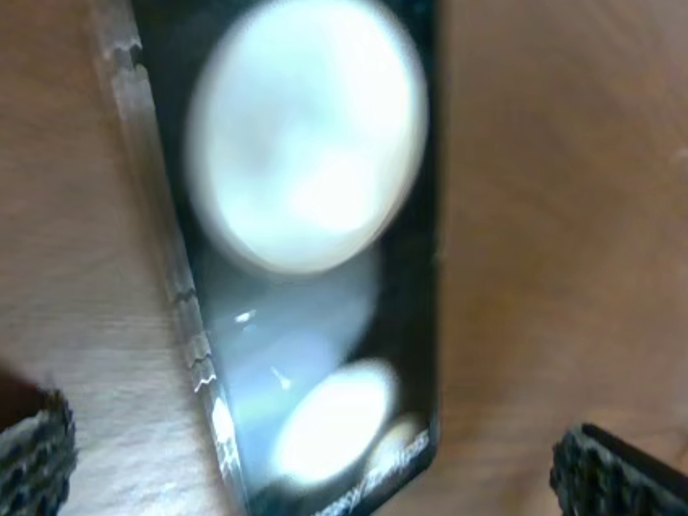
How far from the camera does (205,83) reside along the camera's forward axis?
0.088 meters

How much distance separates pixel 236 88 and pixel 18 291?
0.163 ft

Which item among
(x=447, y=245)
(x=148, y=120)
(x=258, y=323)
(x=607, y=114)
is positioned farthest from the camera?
(x=607, y=114)

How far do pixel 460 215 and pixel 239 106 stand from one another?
0.085 meters

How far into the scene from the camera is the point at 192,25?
0.279 feet

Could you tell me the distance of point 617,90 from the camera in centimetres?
19.8

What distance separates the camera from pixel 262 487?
0.413ft

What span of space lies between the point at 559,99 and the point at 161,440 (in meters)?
0.155

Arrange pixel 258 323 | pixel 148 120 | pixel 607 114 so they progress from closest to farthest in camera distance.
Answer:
1. pixel 148 120
2. pixel 258 323
3. pixel 607 114

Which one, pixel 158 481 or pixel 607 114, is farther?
pixel 607 114

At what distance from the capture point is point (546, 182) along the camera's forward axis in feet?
0.603

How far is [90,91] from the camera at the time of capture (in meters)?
0.083

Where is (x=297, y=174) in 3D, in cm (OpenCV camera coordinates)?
(-0.9, -1.7, 10.5)

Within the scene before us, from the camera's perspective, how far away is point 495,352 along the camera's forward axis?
0.197 m

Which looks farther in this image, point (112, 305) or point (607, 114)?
point (607, 114)

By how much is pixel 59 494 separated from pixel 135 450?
0.019 meters

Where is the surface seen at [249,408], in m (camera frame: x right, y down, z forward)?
(-0.021, 0.033, 0.116)

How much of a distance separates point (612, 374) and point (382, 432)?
0.194 m

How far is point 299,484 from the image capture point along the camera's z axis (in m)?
0.134

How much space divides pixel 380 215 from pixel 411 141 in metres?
0.019

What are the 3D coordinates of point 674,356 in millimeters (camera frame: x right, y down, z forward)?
(223, 66, 363)

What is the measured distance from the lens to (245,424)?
116 mm

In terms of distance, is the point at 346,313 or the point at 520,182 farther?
the point at 520,182
